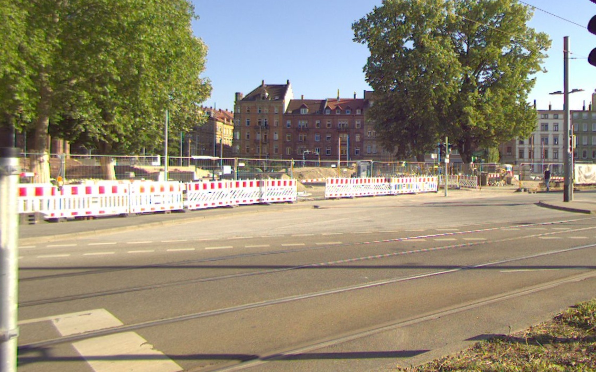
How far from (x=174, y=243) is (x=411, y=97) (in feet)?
140

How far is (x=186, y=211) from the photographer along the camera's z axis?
712 inches

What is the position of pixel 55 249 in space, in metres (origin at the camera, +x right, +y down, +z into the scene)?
(-4.25, 1.07, 10.20)

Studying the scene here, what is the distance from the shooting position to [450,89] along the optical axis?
51415 millimetres

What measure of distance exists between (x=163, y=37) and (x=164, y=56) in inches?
163

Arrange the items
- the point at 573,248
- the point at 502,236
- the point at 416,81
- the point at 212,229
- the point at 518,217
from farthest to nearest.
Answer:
1. the point at 416,81
2. the point at 518,217
3. the point at 212,229
4. the point at 502,236
5. the point at 573,248

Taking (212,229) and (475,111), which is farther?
(475,111)

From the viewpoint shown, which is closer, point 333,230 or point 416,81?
point 333,230

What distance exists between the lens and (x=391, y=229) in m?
11.8

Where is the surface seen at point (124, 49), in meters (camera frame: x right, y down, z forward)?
(-9.59, -7.45, 30.84)

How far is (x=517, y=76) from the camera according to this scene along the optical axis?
5268 centimetres

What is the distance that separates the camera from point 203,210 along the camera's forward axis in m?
18.7

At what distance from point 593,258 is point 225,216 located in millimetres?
11530

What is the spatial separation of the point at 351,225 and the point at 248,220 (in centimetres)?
346

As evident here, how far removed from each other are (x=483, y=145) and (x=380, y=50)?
18.3 metres

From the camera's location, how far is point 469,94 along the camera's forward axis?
2094 inches

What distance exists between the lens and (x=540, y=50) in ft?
183

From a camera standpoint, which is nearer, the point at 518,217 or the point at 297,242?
the point at 297,242

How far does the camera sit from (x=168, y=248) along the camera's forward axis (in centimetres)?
992

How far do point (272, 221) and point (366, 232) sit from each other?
12.1 feet

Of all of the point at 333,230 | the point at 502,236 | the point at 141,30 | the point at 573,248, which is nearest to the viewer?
the point at 573,248

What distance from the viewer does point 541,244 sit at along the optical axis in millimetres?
9313

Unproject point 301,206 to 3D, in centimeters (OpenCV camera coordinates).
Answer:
(21, 77, 2095)
